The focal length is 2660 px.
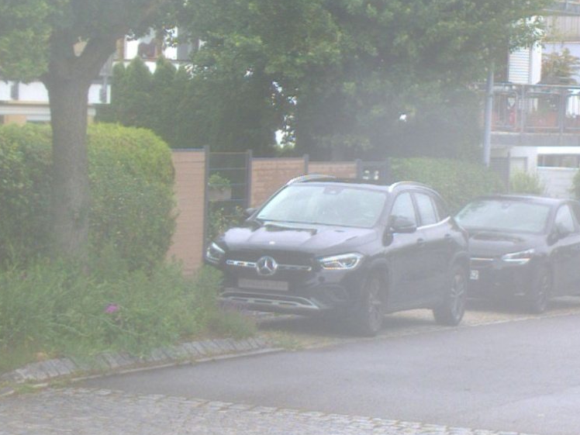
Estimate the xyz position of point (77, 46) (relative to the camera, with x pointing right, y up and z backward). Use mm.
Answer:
(-1778, 1423, -22314)

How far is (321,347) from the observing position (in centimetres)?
2543

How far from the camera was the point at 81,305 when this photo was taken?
21661 millimetres

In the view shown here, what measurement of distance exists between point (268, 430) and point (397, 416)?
1.45 meters

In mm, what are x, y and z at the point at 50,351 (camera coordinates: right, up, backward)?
(-1868, -1042, -20697)

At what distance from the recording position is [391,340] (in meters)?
27.2

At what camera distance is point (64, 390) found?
19.9 metres

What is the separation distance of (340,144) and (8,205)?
15859mm

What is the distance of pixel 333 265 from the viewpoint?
89.0 ft

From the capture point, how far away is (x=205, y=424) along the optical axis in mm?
18315

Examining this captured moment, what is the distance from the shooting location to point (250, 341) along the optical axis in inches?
955

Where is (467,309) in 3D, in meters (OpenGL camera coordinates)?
(1.99, -1.03, -29.90)

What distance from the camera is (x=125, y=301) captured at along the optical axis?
22.7 metres

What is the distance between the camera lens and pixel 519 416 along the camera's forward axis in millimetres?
20005

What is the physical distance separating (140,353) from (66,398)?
97.6 inches
